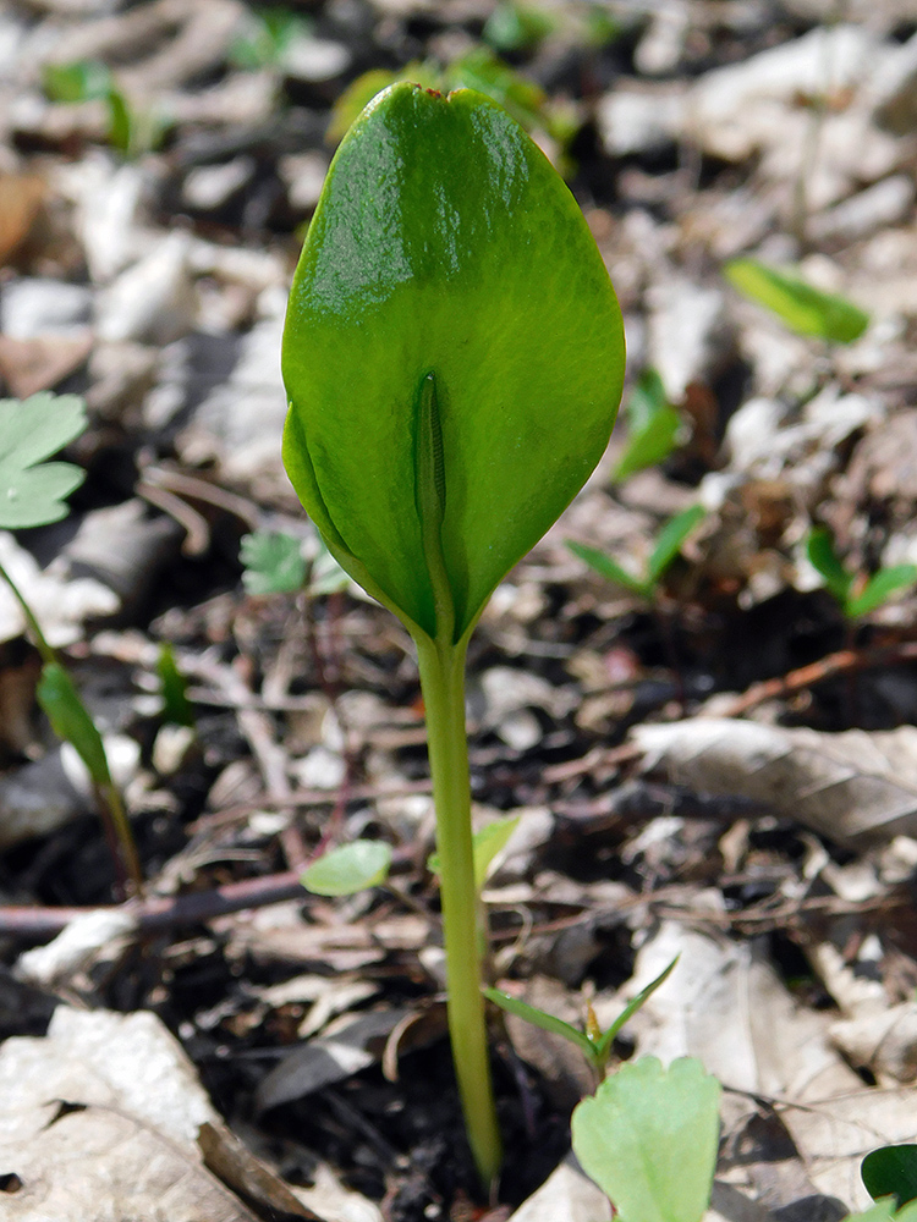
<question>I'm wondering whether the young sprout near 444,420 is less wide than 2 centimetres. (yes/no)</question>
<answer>No.</answer>
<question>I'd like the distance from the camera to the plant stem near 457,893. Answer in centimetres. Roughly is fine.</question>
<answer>The plant stem near 457,893 sits about 19 centimetres away.</answer>
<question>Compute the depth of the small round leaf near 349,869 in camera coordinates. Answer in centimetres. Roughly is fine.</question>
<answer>Its depth is about 21 centimetres.</answer>
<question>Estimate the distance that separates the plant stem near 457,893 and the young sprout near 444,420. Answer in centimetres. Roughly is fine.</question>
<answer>The distance is about 6 centimetres.</answer>
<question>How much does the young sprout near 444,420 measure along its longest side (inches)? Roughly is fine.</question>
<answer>Somewhere around 4 inches.</answer>
